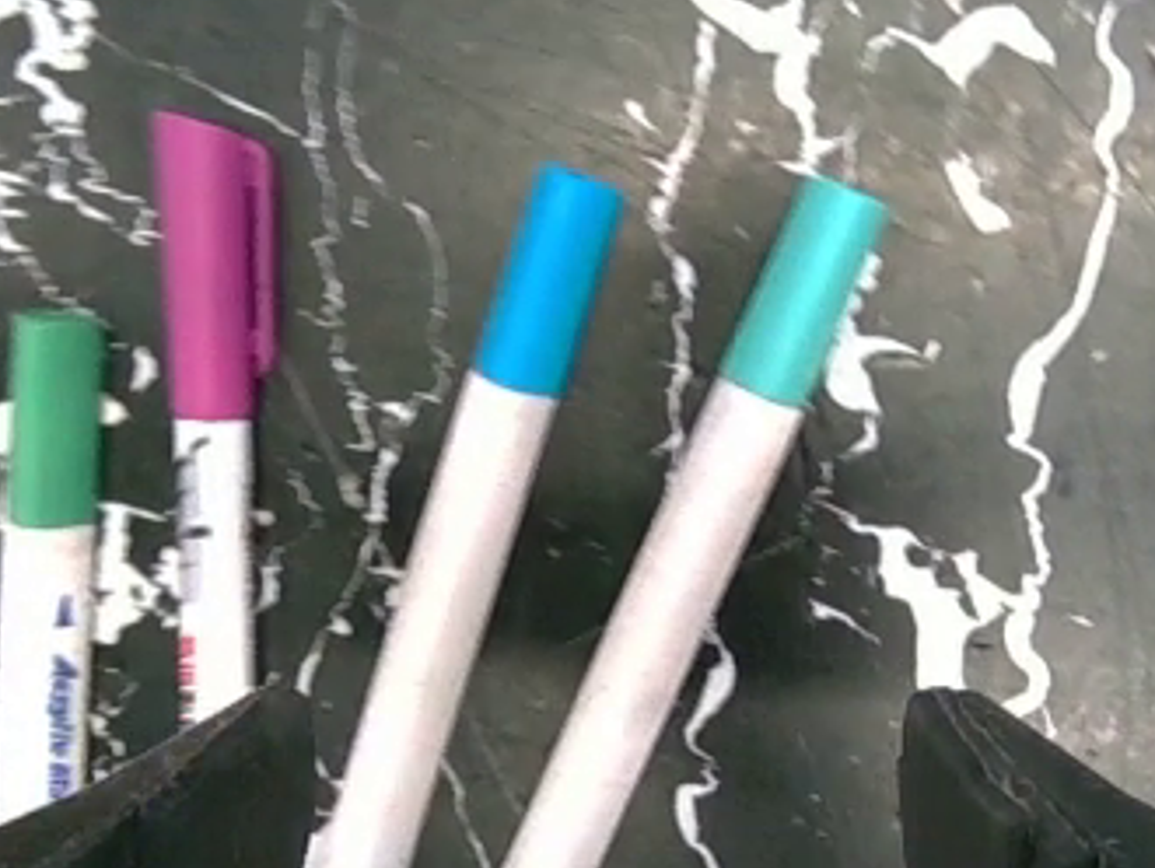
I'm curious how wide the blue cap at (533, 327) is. 0.013 m
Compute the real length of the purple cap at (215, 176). 0.040 m
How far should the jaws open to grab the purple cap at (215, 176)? 0.014 m
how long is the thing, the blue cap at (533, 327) 0.030 m
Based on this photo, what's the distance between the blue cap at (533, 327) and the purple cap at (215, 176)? 0.047 m
